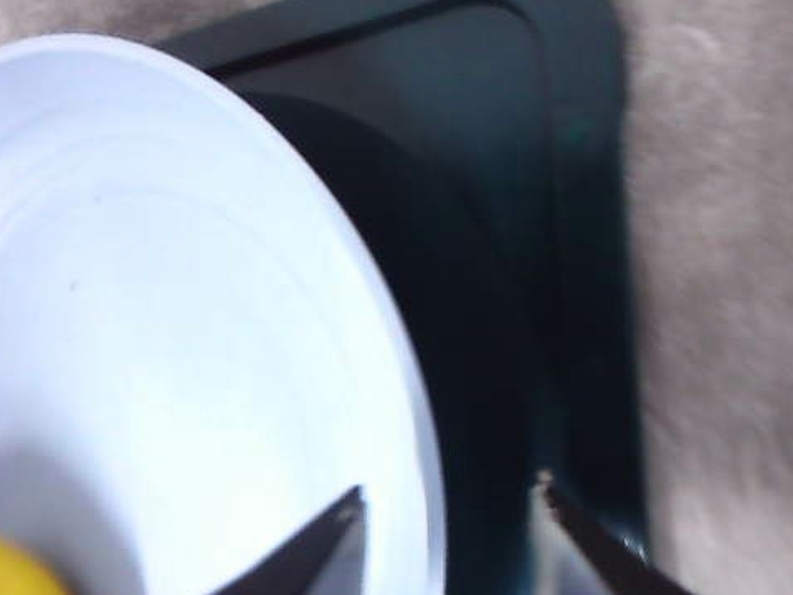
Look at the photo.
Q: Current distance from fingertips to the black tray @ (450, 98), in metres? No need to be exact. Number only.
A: 0.09
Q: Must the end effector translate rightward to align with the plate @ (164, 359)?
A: No.
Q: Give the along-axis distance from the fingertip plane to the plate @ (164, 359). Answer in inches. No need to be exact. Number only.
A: 3
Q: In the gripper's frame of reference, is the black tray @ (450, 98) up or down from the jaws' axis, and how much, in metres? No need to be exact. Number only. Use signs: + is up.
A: 0.07
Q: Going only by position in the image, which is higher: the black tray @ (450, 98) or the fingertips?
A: The black tray @ (450, 98).
